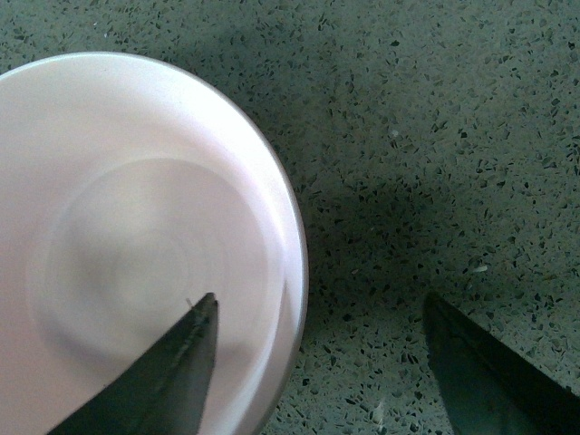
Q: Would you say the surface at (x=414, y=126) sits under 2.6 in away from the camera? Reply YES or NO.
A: NO
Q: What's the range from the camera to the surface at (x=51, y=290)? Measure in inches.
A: 5.0 in
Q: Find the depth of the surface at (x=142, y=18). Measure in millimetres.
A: 146 mm
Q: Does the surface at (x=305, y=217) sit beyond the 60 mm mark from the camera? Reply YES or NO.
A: YES
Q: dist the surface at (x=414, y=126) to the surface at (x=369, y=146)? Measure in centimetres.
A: 1.8 cm
